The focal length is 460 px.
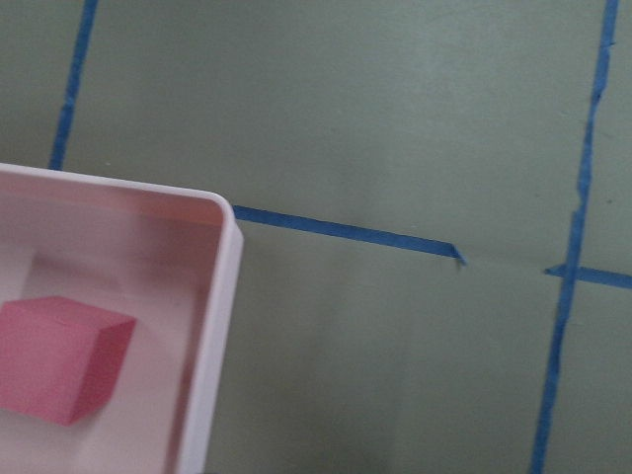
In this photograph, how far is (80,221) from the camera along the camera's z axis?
1.123ft

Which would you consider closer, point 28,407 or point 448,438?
point 28,407

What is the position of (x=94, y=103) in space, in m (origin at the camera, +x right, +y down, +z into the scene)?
(-0.172, -0.102, 0.351)

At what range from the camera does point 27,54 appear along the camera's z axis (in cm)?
35.3

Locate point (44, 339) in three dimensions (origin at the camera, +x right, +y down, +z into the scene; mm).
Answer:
(-165, 63, 277)

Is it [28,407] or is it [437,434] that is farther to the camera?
[437,434]

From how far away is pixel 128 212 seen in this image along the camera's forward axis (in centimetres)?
34.0

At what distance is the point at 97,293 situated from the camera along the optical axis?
33.9 centimetres

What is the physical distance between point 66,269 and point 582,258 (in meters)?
0.39

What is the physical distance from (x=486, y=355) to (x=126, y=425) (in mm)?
269

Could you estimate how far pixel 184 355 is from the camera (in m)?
0.34

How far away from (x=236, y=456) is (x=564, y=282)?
0.904 ft

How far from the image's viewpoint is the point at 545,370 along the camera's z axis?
339mm

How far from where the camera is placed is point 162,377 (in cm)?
33.5

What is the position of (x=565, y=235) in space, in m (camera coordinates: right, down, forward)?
(0.188, 0.000, 0.346)

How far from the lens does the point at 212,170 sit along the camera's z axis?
348 mm

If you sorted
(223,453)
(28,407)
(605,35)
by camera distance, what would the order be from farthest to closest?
(605,35) → (223,453) → (28,407)

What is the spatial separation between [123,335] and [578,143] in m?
0.36

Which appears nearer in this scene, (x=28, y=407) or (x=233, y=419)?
(x=28, y=407)

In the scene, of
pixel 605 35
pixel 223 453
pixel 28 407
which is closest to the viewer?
pixel 28 407

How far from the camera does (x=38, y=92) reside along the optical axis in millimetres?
351

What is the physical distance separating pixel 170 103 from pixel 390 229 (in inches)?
7.66

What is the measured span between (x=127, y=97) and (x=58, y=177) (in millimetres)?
132
